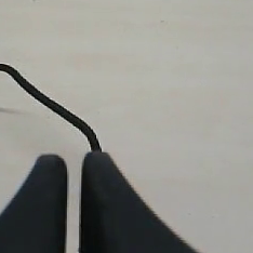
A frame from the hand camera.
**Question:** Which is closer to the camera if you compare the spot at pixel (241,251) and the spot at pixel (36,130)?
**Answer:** spot at pixel (241,251)

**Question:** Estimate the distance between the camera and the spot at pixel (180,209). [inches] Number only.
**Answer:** 14.5

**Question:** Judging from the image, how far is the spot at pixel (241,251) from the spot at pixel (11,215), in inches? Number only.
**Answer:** 11.0

